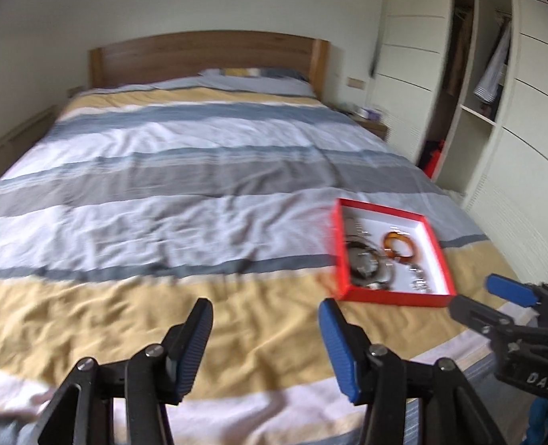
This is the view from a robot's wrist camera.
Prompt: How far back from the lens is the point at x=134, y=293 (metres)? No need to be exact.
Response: about 0.28 metres

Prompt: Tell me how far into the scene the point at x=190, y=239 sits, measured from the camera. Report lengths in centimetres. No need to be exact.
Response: about 39 centimetres

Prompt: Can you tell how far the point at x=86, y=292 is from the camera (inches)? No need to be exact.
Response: about 10 inches

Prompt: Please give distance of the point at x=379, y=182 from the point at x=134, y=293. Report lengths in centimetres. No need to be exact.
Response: about 61 centimetres

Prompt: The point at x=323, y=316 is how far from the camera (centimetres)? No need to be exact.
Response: about 11 centimetres

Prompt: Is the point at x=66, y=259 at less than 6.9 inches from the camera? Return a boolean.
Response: false

